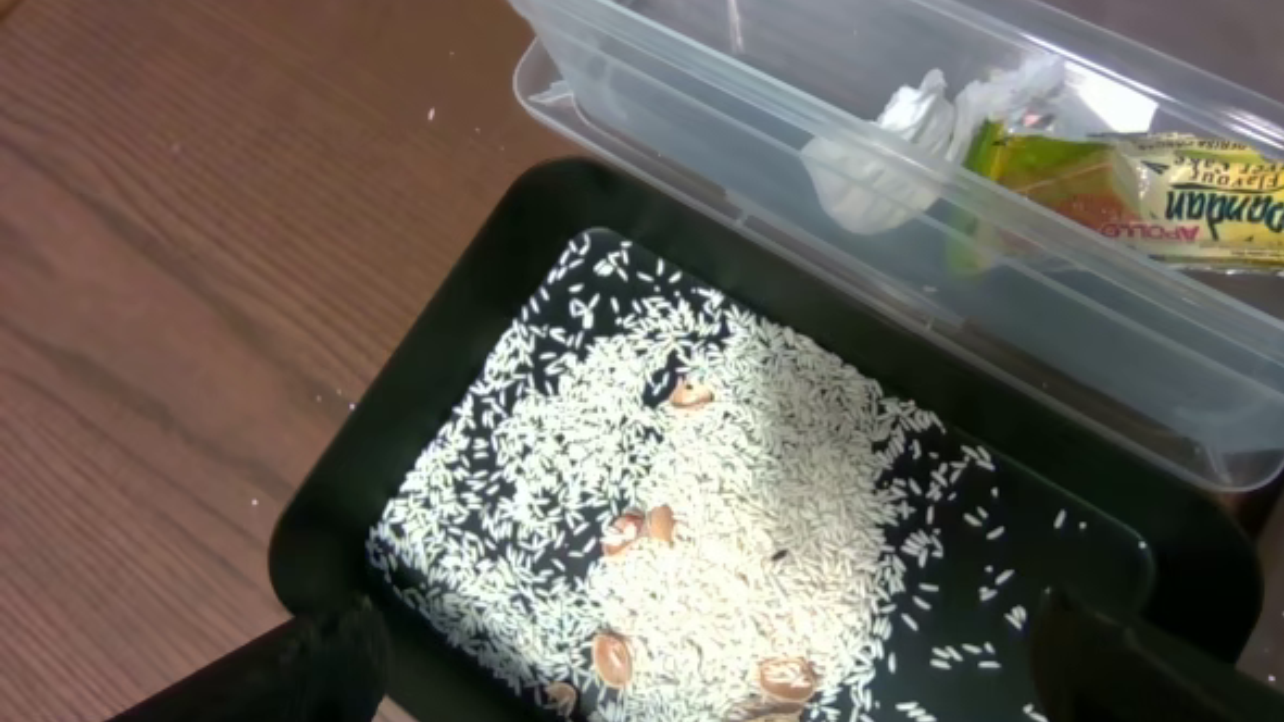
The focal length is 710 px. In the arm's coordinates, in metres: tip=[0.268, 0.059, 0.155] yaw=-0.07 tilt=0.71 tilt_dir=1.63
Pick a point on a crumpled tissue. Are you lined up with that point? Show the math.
Crumpled tissue: at (904, 148)
Going straight down, the gripper lands at: (748, 584)
Offset right in the picture ≈ 0.045 m
Offset up in the picture ≈ 0.108 m
Picture right, in the arm's axes = (cos(yaw), sin(yaw)) = (cos(-0.07), sin(-0.07)) = (0.998, -0.070)
Picture up, in the arm's axes = (-sin(yaw), cos(yaw)) = (0.070, 0.998)
Move = offset right · picture right + offset up · picture up = 0.045 · (0.998, -0.070) + 0.108 · (0.070, 0.998) = (0.052, 0.105) m
New position = tip + move = (0.268, 0.059) + (0.052, 0.105) = (0.320, 0.164) m
Distance to move = √(0.052² + 0.105²) = 0.117 m
Lined up (within 0.02 m)? 0.117 ≥ 0.02, so no
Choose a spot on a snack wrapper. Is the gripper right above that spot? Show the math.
Snack wrapper: at (1174, 198)
Going straight down, the gripper lands at: (748, 584)
Offset right in the picture ≈ 0.153 m
Offset up in the picture ≈ 0.133 m
Picture right, in the arm's axes = (cos(yaw), sin(yaw)) = (cos(-0.07), sin(-0.07)) = (0.998, -0.070)
Picture up, in the arm's axes = (-sin(yaw), cos(yaw)) = (0.070, 0.998)
Move = offset right · picture right + offset up · picture up = 0.153 · (0.998, -0.070) + 0.133 · (0.070, 0.998) = (0.162, 0.122) m
New position = tip + move = (0.268, 0.059) + (0.162, 0.122) = (0.430, 0.181) m
Distance to move = √(0.162² + 0.122²) = 0.203 m
Lined up (within 0.02 m)? 0.203 ≥ 0.02, so no
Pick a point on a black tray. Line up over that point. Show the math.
Black tray: at (348, 483)
Going straight down, the gripper lands at: (748, 584)
Offset right in the picture ≈ -0.144 m
Offset up in the picture ≈ 0.034 m
Picture right, in the arm's axes = (cos(yaw), sin(yaw)) = (cos(-0.07), sin(-0.07)) = (0.998, -0.070)
Picture up, in the arm's axes = (-sin(yaw), cos(yaw)) = (0.070, 0.998)
Move = offset right · picture right + offset up · picture up = -0.144 · (0.998, -0.070) + 0.034 · (0.070, 0.998) = (-0.141, 0.044) m
New position = tip + move = (0.268, 0.059) + (-0.141, 0.044) = (0.127, 0.103) m
Distance to move = √((-0.141)² + 0.044²) = 0.148 m
Lined up already (within 0.02 m)? 0.148 ≥ 0.02, so no
